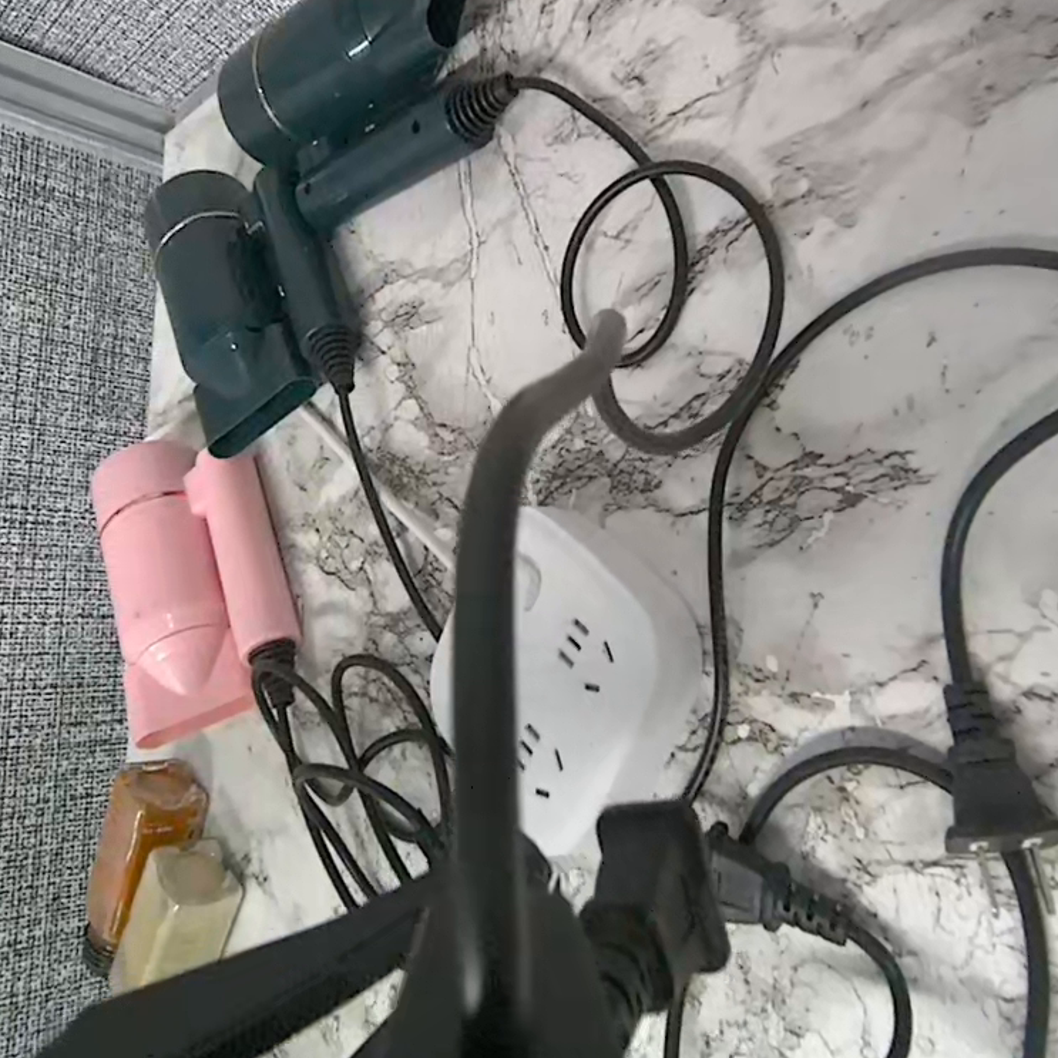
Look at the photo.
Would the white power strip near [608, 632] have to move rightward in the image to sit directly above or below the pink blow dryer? no
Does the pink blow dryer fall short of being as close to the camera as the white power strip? yes
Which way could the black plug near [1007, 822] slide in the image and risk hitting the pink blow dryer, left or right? left
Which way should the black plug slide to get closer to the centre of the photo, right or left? left
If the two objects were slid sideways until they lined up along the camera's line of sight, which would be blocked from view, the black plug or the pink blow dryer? the pink blow dryer
